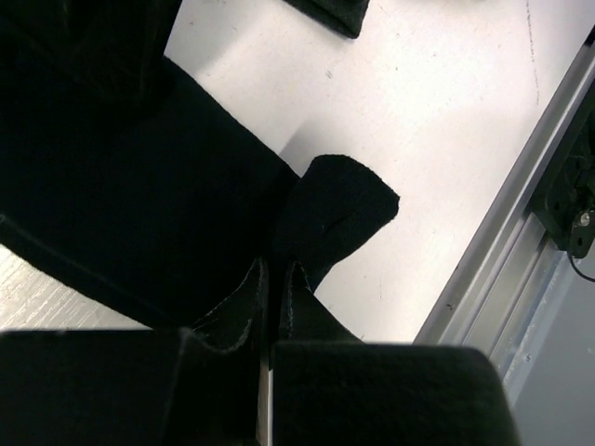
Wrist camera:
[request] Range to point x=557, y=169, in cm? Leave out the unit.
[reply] 25.6
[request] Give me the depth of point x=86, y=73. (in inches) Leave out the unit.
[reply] 4.3
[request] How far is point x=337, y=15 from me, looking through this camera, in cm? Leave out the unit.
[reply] 17.2
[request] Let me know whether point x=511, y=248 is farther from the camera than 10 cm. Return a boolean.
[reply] True
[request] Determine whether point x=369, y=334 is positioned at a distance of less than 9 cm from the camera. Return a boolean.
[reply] False
